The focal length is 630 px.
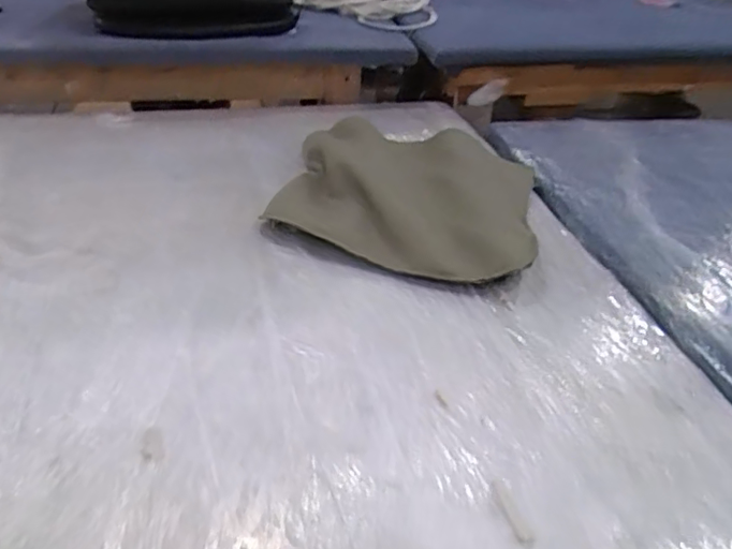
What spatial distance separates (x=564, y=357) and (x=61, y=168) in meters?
0.936

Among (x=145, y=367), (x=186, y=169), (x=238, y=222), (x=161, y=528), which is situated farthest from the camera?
(x=186, y=169)

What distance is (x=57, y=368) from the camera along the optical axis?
2.290 feet

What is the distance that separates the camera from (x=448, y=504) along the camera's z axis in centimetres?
57.3

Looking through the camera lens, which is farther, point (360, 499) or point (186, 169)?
point (186, 169)

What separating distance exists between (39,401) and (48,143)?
0.763 metres

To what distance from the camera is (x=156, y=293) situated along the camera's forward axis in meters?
0.823

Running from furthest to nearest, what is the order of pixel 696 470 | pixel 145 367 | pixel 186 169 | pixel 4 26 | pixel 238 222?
1. pixel 4 26
2. pixel 186 169
3. pixel 238 222
4. pixel 145 367
5. pixel 696 470

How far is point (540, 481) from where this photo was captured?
1.950ft

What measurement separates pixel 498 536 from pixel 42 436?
1.471 feet

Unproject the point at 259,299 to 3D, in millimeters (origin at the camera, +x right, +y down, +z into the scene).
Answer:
(-138, 33, 814)

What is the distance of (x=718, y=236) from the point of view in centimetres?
101.1

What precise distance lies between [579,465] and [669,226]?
560 mm

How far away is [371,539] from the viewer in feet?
1.780

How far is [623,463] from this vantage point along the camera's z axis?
0.606 metres

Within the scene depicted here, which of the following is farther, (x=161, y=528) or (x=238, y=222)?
(x=238, y=222)

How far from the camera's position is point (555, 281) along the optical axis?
0.876m

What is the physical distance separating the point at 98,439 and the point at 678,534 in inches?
21.87

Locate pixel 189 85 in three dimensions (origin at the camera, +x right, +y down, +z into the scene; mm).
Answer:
(-419, -450, 1492)

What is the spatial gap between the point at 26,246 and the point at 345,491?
59.4 cm

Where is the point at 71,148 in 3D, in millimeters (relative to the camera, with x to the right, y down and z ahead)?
(-583, -249, 1243)

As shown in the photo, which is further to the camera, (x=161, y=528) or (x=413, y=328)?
(x=413, y=328)

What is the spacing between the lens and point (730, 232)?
1003 millimetres
